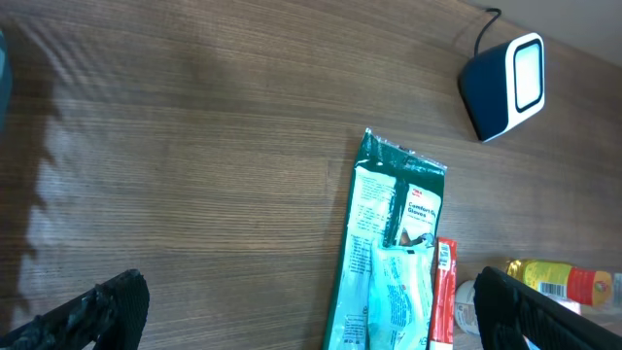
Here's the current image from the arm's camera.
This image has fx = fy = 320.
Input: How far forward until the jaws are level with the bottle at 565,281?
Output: About 21.5 cm, forward only.
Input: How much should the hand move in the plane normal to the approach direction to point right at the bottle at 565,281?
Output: It's 30.9 cm right and 21.1 cm down in the gripper's frame.
